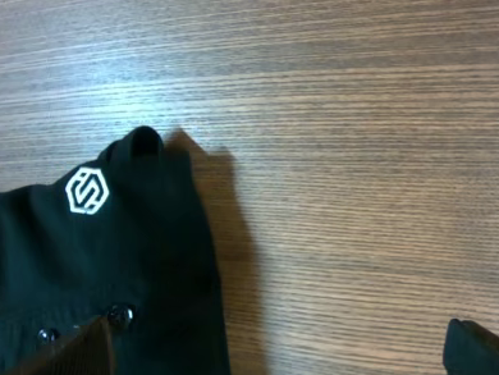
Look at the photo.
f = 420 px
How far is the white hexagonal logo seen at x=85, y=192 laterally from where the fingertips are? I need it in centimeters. Left 10.4 centimeters
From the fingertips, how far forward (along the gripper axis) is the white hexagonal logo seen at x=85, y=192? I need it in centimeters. 11.7 centimeters
